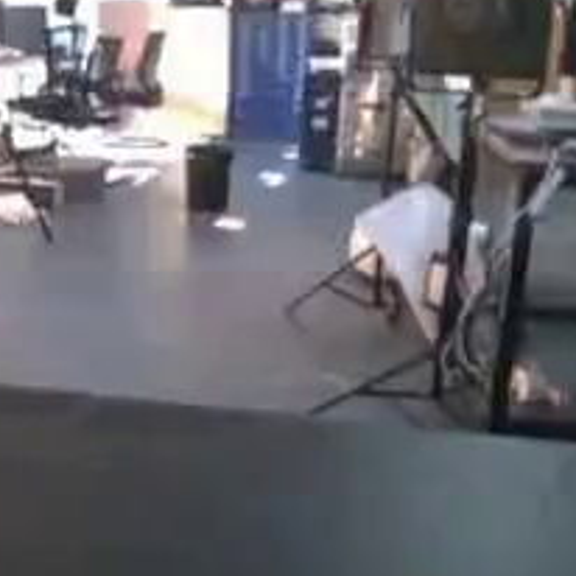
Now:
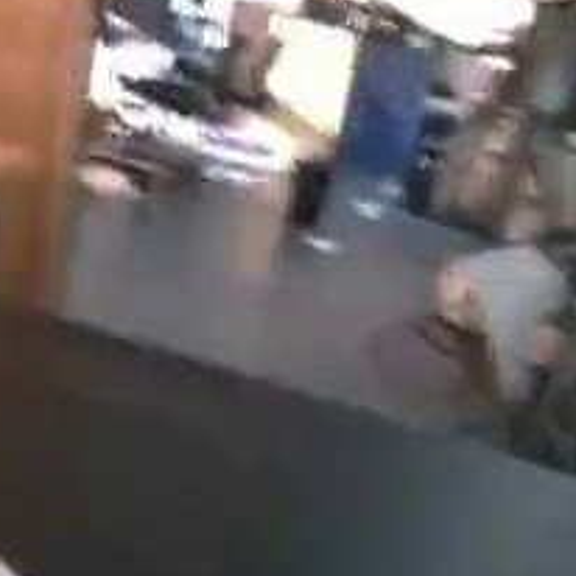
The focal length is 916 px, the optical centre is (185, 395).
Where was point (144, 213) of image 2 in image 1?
[48, 232]
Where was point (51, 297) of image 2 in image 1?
out of view
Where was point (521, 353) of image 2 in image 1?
[423, 292]
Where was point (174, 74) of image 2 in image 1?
[56, 87]
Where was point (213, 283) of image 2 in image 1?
[130, 285]
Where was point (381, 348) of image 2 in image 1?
[302, 313]
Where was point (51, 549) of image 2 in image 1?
out of view
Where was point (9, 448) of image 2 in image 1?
out of view
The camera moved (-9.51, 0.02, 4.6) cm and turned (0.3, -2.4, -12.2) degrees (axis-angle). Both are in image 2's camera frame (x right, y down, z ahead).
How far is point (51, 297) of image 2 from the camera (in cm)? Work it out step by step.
Same point in image 1: out of view, so can't triangulate
Depth by eye: about 117.9 cm
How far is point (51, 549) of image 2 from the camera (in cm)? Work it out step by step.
Same point in image 1: out of view, so can't triangulate
Depth by eye: about 39.1 cm
